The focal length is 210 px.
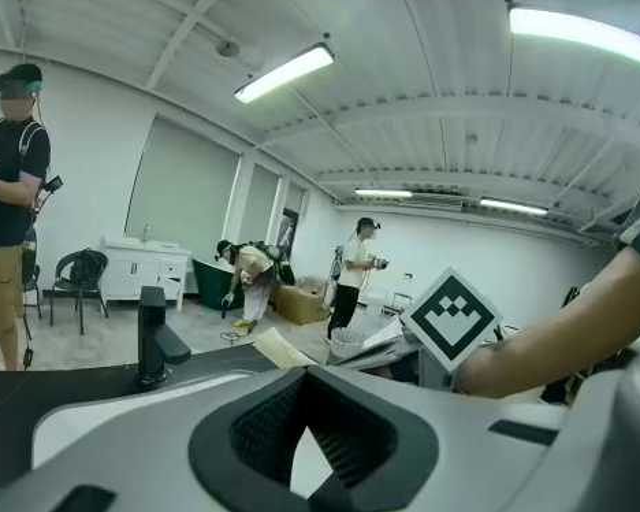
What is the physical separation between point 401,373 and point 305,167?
4.548 m

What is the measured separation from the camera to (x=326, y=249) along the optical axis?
5.433m

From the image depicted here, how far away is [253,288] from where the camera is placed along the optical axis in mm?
2357

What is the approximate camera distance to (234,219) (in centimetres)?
332.4

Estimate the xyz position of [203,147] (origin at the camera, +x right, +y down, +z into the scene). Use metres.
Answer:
(-1.779, -1.728, 2.725)

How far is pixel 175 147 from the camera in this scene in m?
2.382

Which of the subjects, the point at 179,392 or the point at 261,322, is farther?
the point at 261,322

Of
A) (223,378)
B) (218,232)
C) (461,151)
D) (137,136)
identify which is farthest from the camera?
(218,232)

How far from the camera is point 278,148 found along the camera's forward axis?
11.658 feet

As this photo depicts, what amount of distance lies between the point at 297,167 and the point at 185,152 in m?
2.168

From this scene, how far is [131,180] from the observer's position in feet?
6.387

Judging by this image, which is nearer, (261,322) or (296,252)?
(261,322)

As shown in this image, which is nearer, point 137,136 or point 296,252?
point 137,136

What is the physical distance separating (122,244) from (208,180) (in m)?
1.726

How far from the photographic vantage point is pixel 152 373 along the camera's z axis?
0.283 m

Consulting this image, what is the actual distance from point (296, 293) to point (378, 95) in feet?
9.152

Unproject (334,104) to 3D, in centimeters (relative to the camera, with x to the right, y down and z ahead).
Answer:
(20.5, -187.3, 226.2)

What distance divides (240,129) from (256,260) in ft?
7.290

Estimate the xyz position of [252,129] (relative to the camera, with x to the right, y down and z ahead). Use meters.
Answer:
(-1.073, -2.103, 3.007)

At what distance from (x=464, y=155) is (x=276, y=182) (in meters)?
3.324

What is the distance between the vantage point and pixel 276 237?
4268mm

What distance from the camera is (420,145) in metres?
2.724

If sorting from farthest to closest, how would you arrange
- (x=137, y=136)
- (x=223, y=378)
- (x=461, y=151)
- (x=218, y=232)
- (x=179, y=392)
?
(x=218, y=232) → (x=461, y=151) → (x=137, y=136) → (x=223, y=378) → (x=179, y=392)
